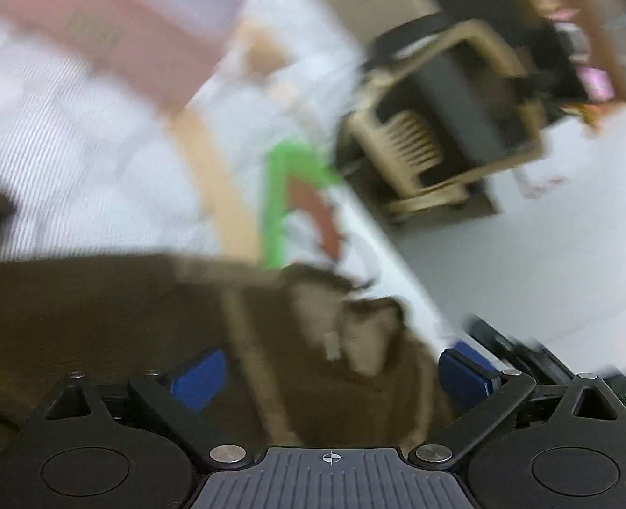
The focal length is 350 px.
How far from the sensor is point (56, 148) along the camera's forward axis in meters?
0.151

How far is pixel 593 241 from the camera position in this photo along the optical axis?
1.002 metres

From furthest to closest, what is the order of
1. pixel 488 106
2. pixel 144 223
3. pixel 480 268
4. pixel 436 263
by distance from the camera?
pixel 436 263
pixel 480 268
pixel 488 106
pixel 144 223

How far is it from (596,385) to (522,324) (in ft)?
3.903

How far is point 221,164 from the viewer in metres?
0.251

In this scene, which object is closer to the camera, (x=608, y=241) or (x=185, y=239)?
(x=185, y=239)

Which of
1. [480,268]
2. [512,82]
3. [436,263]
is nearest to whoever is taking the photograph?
[512,82]

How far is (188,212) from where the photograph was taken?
0.211 metres

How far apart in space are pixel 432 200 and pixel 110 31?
1020mm

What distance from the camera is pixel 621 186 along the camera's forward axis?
1.014 m

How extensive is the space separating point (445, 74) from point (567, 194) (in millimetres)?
883

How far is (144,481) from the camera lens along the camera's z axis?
0.158 feet

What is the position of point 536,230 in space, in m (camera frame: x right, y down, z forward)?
(0.939, -0.111, 1.266)

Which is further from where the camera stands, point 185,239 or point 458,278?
point 458,278

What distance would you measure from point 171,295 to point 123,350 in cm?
4.2

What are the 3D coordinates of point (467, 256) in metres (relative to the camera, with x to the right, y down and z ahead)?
(0.700, 0.003, 1.487)

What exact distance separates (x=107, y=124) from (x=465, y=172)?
41.30 inches

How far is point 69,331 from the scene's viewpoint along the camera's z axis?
124 mm

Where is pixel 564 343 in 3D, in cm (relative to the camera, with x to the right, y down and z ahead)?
(78.7, 27.3, 86.9)

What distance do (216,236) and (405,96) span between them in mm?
911

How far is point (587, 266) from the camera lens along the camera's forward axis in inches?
37.97

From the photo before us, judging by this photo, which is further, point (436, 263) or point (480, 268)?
point (436, 263)

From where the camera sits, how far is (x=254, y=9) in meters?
0.497
